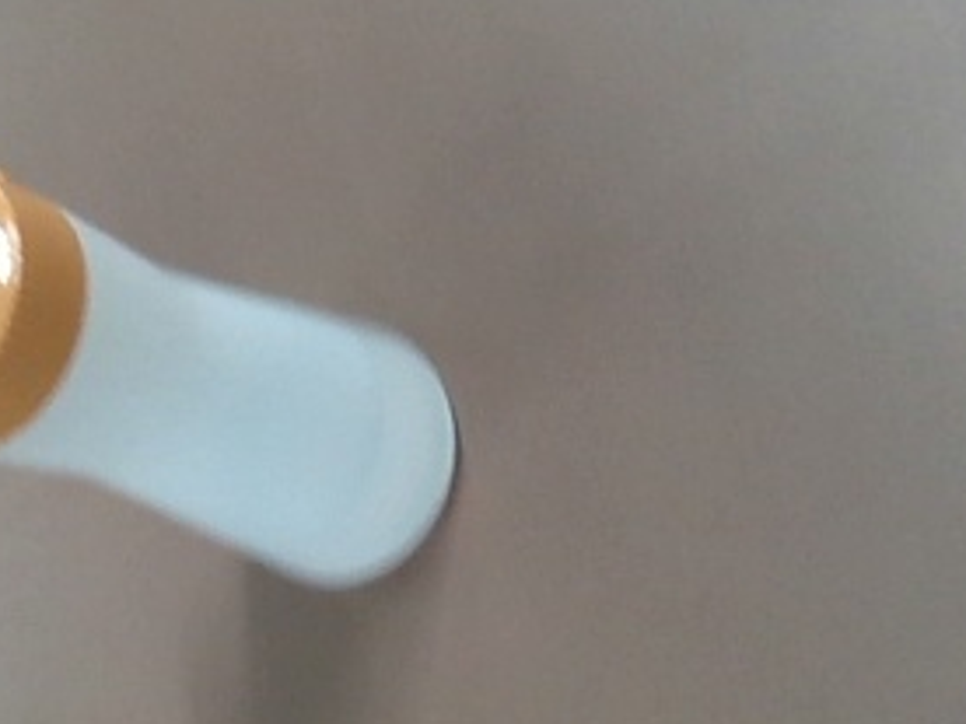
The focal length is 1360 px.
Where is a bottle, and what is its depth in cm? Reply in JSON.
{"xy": [5, 334], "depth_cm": 24.1}
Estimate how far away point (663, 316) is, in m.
0.337
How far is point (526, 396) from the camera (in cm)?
35.3
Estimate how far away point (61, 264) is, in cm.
25.4
